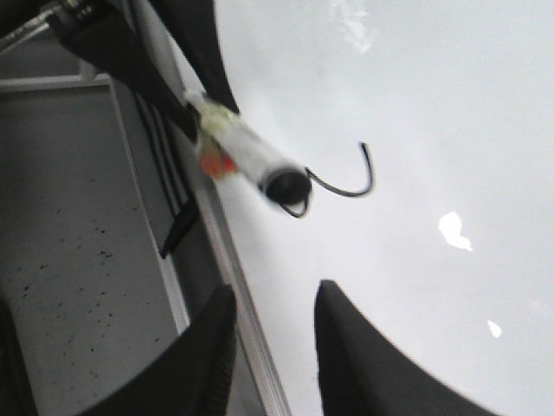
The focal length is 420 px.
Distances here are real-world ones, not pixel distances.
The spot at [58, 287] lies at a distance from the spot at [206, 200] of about 79.8 centimetres.
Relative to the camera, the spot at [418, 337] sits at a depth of 26.5 centimetres.
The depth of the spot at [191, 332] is 8.6 centimetres.
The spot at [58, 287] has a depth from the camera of 97.5 centimetres.
